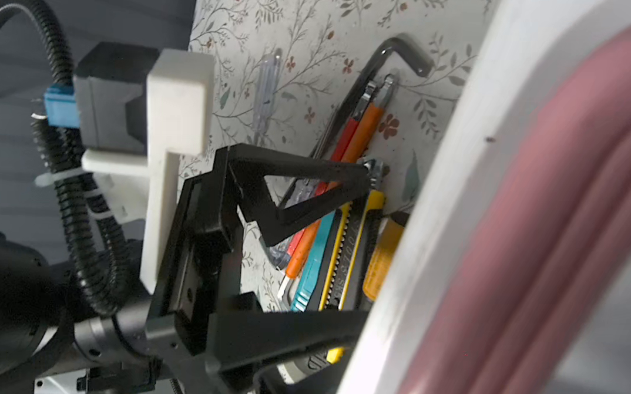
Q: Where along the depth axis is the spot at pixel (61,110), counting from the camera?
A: roughly 0.14 m
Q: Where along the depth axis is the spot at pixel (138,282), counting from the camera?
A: roughly 0.18 m
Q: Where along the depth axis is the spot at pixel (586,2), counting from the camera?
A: roughly 0.07 m
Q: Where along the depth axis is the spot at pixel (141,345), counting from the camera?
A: roughly 0.18 m
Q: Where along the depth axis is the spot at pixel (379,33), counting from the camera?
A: roughly 0.30 m
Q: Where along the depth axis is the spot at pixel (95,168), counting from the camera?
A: roughly 0.13 m
